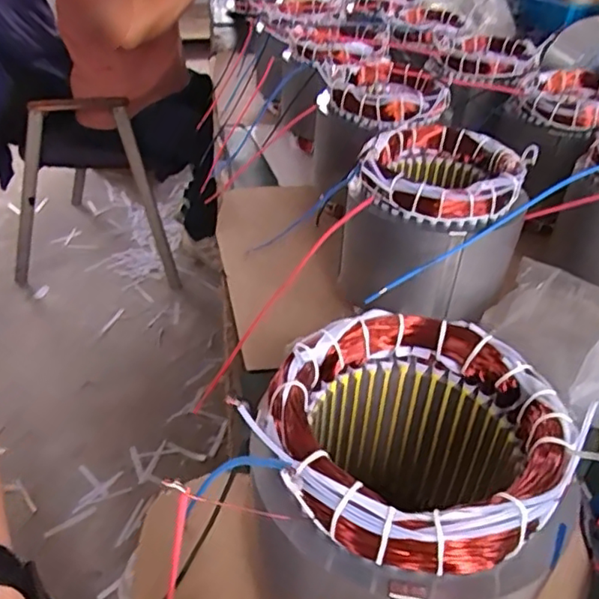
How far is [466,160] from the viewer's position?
1.867ft

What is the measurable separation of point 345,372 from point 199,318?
1577 mm

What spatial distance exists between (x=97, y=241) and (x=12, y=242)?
512 millimetres

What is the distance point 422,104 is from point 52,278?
1.65 m

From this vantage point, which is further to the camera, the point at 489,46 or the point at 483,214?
the point at 489,46

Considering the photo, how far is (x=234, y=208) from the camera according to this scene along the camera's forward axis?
2.553 feet

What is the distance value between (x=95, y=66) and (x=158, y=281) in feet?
2.35

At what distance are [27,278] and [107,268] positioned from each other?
26.3 centimetres

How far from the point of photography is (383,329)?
0.32 m

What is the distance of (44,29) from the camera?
5.936ft

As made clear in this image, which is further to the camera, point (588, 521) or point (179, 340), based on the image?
point (179, 340)

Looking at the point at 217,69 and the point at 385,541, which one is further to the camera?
the point at 217,69

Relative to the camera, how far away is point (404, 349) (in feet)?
1.10

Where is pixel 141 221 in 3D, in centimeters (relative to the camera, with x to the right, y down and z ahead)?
(-64.6, -31.8, 238.1)

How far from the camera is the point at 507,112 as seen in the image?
28.60 inches

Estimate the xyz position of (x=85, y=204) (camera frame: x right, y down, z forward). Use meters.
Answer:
(-0.928, -0.413, 2.530)

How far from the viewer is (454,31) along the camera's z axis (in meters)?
0.93

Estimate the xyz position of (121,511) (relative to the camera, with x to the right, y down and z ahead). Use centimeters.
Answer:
(-39.9, 47.4, 129.8)

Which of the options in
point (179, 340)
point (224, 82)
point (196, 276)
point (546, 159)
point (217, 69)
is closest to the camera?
point (546, 159)

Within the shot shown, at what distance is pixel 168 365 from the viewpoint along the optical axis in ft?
5.73

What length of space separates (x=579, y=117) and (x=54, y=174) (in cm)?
235.7

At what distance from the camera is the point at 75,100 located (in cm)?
167.7

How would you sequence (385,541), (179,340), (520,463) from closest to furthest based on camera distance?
1. (385,541)
2. (520,463)
3. (179,340)
